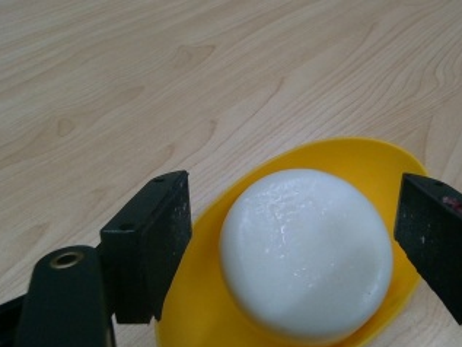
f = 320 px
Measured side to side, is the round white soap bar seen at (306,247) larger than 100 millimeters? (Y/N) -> N
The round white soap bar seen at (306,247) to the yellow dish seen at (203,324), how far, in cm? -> about 5.0 centimeters
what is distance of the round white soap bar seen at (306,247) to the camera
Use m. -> about 0.111 meters
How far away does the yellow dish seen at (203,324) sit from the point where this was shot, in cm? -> about 12.0 centimeters
